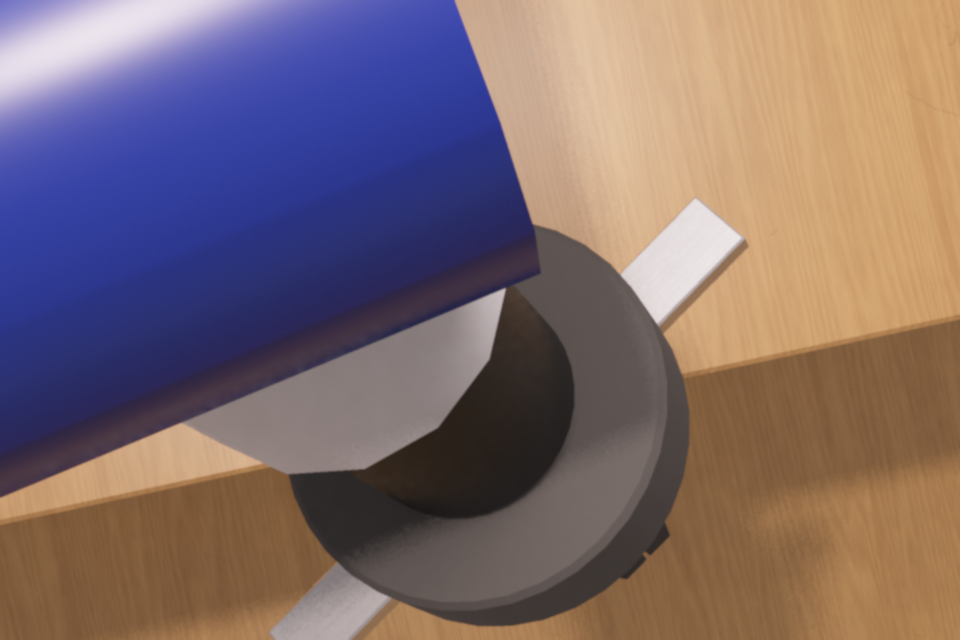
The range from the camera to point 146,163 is 0.165 meters.
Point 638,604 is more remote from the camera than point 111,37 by 1.230 meters.
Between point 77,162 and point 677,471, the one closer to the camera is point 77,162.
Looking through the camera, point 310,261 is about 0.176 meters away.
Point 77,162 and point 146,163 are 0.007 meters apart.
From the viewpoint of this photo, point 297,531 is 1.393 meters away.
